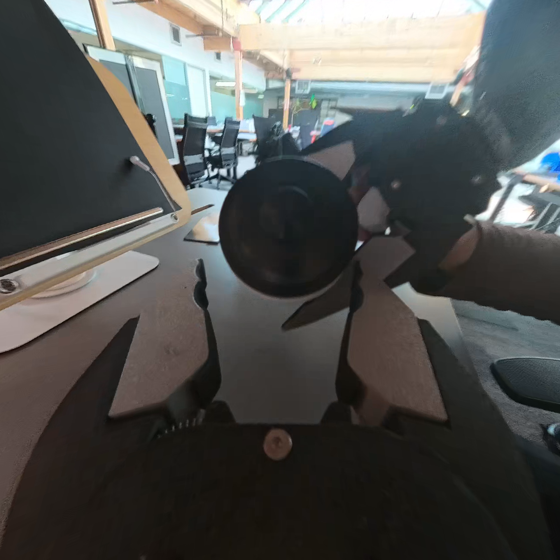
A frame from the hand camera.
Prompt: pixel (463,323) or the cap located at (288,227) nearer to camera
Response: The cap located at (288,227)

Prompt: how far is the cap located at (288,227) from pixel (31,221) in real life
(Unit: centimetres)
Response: Around 25.8 cm

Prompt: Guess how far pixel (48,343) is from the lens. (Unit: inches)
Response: Around 9.9 in

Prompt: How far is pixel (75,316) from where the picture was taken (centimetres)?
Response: Around 28.6 cm

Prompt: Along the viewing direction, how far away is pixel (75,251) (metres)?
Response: Around 0.233 m

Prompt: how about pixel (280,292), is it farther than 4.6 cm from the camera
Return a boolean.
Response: True

